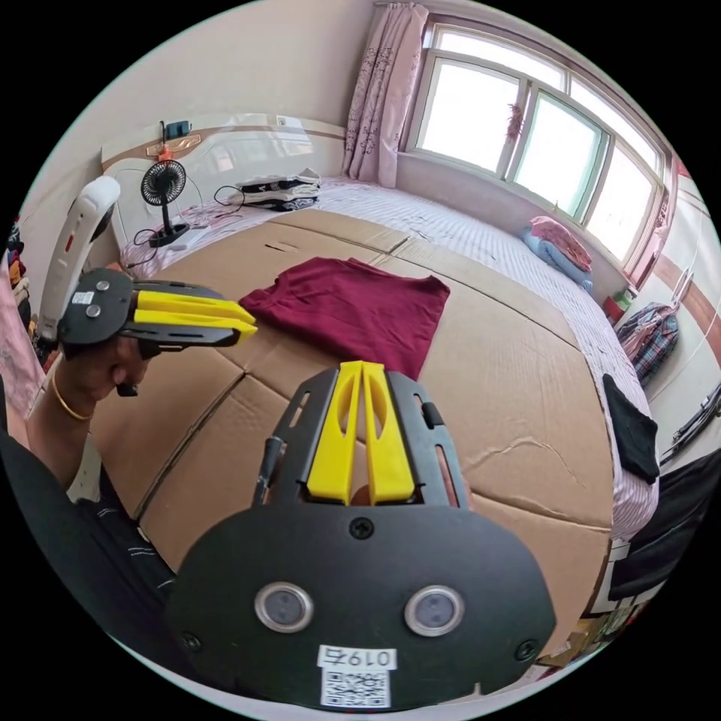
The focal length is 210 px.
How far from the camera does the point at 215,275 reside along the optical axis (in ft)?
1.399

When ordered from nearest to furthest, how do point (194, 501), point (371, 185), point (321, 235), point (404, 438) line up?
point (404, 438) < point (194, 501) < point (321, 235) < point (371, 185)

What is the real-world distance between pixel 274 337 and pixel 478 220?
218.2cm

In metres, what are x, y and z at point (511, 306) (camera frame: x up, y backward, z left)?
(0.181, -0.529, -0.450)

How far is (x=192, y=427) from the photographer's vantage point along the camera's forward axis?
219 mm

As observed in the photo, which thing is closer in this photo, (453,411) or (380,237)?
(453,411)

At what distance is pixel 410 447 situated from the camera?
0.238 ft

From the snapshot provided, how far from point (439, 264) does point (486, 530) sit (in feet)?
2.333

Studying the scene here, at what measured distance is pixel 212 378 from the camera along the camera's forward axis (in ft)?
0.864

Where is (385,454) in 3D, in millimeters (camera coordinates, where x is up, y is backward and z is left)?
(-31, -71, -9)

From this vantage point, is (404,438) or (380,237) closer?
(404,438)

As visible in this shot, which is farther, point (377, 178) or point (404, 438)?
point (377, 178)

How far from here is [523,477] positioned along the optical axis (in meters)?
0.223

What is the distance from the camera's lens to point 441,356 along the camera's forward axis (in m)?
0.343

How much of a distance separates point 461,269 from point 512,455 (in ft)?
1.943

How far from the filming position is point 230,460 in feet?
0.679

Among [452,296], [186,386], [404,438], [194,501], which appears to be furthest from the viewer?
[452,296]

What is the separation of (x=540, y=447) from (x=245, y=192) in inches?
59.37

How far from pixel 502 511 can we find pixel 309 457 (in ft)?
0.903

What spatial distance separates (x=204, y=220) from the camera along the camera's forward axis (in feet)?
2.303

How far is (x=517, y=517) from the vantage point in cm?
18.7

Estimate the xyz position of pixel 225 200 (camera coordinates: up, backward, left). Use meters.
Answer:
(0.952, -0.832, 0.775)

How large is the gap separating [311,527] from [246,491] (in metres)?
0.208
